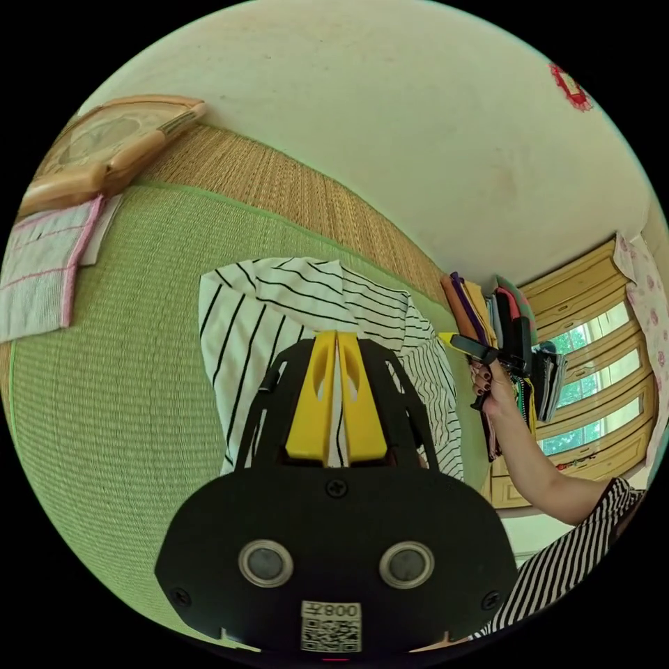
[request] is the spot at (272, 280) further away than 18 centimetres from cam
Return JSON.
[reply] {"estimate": true}
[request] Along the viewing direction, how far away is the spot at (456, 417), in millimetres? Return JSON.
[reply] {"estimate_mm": 636}
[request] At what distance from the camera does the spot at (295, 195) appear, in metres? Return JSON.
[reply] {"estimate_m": 0.44}
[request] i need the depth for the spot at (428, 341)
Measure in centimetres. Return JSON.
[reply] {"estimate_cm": 65}
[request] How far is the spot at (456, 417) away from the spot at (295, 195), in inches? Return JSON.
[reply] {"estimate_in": 36}
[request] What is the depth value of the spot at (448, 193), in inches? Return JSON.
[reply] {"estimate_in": 27}
